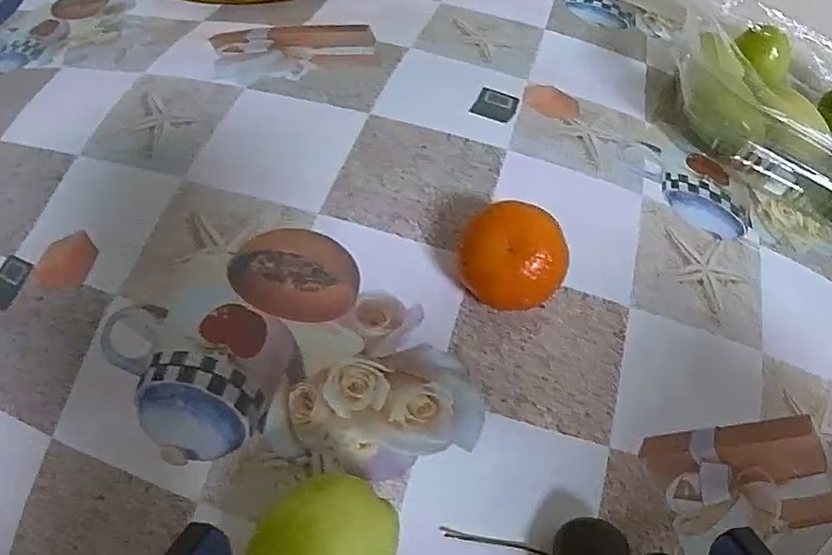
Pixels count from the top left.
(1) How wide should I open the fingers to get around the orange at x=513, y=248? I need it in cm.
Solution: ~3.9 cm
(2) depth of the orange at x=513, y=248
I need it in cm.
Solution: ~19.6 cm
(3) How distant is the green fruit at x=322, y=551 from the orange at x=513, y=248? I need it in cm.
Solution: ~11.7 cm
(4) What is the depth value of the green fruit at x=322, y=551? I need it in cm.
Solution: ~14.4 cm
